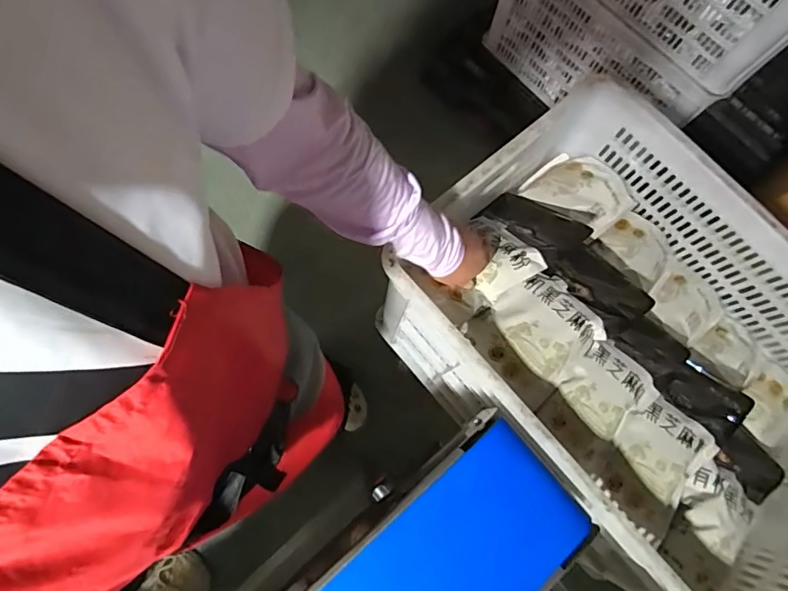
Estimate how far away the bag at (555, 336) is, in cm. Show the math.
Edges: (492, 305), (562, 379)
Actual size ≈ 13.2 cm
Size in pixels = √((562 - 492)² + (379 - 305)²) = 102 px
Focal length ≈ 490 px
Distance from the camera = focal length · actual size / size in pixels = 490 · 13.2 / 102 = 63.4 cm
